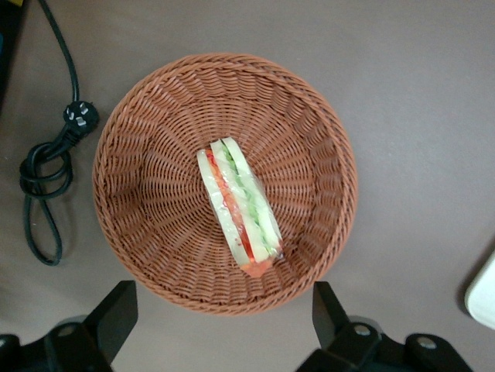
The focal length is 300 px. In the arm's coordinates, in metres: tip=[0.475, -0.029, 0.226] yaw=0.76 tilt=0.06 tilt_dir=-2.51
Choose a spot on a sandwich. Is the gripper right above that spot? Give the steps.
Sandwich: pixel (238, 205)
Going straight down, the gripper lands at: (243, 226)
Error right in the image ~ -0.005 m
Error up in the image ~ 0.015 m
Image right, in the arm's axes = (cos(yaw), sin(yaw)) = (cos(0.76), sin(0.76)) = (0.725, 0.689)
Image up, in the arm's axes = (-sin(yaw), cos(yaw)) = (-0.689, 0.725)
Move = error right * image right + error up * image up = -0.005 * (0.725, 0.689) + 0.015 * (-0.689, 0.725) = (-0.014, 0.007) m
Goal = tip + move = (0.475, -0.029) + (-0.014, 0.007) = (0.461, -0.022) m
Distance to move = sqrt((-0.014)**2 + 0.007**2) = 0.016 m
Lined up (within 0.02 m)? 0.016 < 0.02, so yes
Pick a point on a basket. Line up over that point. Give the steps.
Basket: pixel (139, 201)
Going straight down, the gripper lands at: (243, 226)
Error right in the image ~ -0.138 m
Error up in the image ~ 0.004 m
Image right, in the arm's axes = (cos(yaw), sin(yaw)) = (cos(0.76), sin(0.76)) = (0.725, 0.689)
Image up, in the arm's axes = (-sin(yaw), cos(yaw)) = (-0.689, 0.725)
Move = error right * image right + error up * image up = -0.138 * (0.725, 0.689) + 0.004 * (-0.689, 0.725) = (-0.103, -0.092) m
Goal = tip + move = (0.475, -0.029) + (-0.103, -0.092) = (0.372, -0.121) m
Distance to move = sqrt((-0.103)**2 + (-0.092)**2) = 0.138 m
Lined up to begin with (within 0.02 m)? 0.138 >= 0.02, so no
